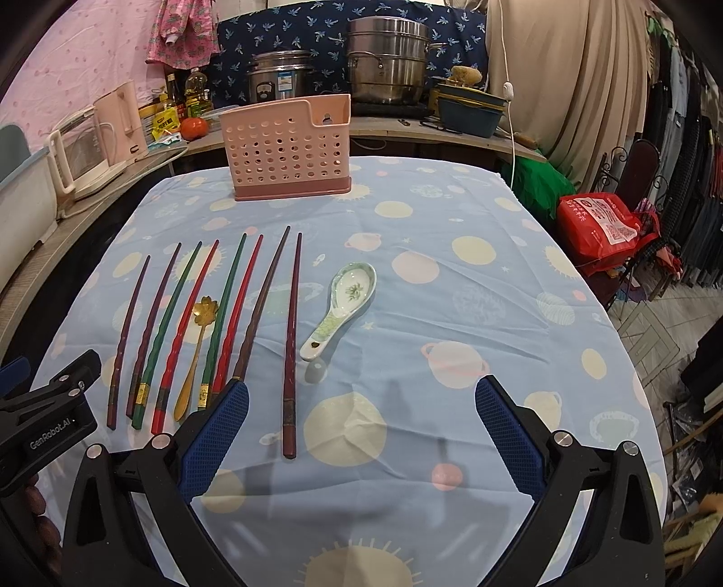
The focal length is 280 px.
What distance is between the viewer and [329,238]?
30.5 cm

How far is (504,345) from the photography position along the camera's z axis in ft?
0.680

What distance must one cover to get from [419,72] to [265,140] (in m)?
0.688

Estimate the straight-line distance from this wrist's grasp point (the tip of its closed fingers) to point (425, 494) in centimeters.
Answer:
8.4

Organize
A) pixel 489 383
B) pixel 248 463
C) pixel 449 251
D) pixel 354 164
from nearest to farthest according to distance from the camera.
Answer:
pixel 489 383 < pixel 248 463 < pixel 449 251 < pixel 354 164

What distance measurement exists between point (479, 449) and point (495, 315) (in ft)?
0.399

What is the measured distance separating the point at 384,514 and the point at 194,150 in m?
0.850

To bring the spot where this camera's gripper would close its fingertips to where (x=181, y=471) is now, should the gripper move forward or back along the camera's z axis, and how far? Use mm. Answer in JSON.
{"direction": "back", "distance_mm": 74}

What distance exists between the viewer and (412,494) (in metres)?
0.134

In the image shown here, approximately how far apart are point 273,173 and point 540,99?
1.174m

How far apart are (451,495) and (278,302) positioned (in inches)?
7.96

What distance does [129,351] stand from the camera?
0.193 meters

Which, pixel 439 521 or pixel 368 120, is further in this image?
pixel 368 120

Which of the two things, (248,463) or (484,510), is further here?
(248,463)

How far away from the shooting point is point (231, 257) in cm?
28.6

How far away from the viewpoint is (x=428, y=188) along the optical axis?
407 millimetres

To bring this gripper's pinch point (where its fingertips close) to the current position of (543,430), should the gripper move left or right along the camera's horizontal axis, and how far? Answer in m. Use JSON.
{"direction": "right", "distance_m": 0.056}

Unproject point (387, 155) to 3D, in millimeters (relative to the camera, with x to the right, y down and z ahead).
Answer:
(72, -436, 740)

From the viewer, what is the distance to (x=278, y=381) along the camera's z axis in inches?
7.33

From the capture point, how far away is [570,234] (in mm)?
747

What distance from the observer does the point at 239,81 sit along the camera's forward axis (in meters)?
0.869

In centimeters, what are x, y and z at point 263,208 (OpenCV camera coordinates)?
(-14.1, -13.4, 36.1)

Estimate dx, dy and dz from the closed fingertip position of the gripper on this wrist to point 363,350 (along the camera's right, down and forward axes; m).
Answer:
(-0.001, -0.002, 0.076)

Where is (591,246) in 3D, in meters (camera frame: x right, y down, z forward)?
(0.736, -0.185, 0.667)

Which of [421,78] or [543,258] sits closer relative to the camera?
[543,258]

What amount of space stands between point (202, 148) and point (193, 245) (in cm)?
49.7

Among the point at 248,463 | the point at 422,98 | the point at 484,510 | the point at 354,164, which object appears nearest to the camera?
the point at 484,510
